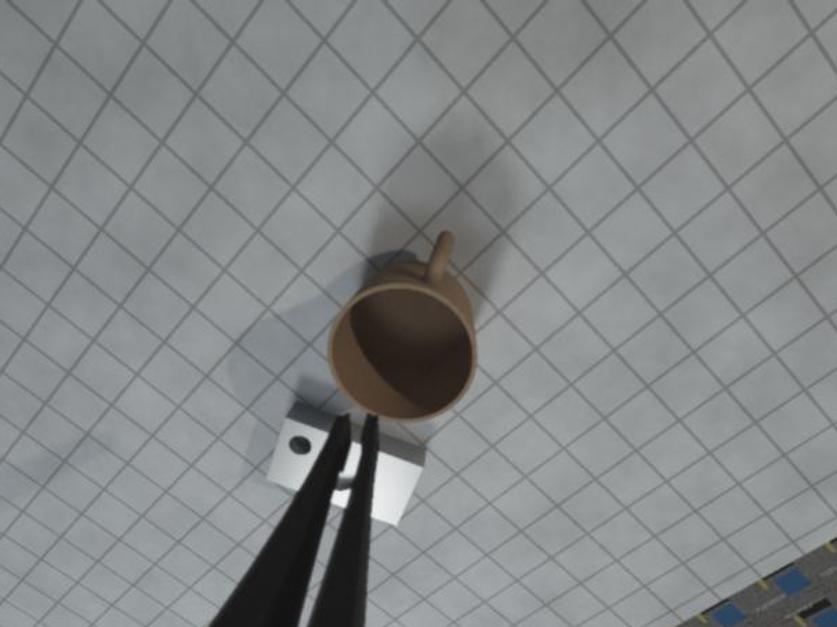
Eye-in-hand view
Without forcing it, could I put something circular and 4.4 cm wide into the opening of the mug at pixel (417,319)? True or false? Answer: true
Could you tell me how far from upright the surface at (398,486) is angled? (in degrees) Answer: 90
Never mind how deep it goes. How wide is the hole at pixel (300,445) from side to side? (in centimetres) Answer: 1.7
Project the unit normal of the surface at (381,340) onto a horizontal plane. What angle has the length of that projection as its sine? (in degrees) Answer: 0
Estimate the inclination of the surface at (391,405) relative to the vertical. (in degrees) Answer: 0
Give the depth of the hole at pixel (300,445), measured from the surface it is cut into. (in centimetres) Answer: 1.4
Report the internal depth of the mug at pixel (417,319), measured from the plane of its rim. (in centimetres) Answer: 6.5
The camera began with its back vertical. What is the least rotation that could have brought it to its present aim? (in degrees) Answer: 72
